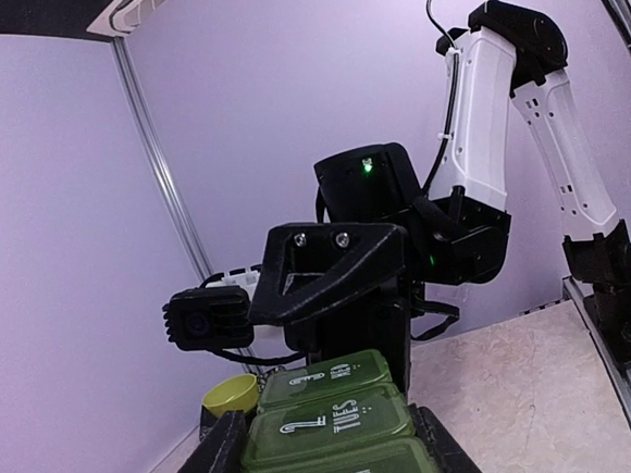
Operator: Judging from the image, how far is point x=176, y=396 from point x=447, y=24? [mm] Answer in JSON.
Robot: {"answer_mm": 887}
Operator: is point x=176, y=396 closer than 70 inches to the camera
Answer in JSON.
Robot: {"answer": true}
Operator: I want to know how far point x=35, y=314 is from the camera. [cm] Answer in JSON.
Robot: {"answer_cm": 51.4}
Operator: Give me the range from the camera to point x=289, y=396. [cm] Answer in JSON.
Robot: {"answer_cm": 10.6}
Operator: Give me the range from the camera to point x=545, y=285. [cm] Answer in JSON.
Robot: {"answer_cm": 62.6}
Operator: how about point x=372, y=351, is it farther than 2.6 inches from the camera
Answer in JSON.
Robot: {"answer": true}
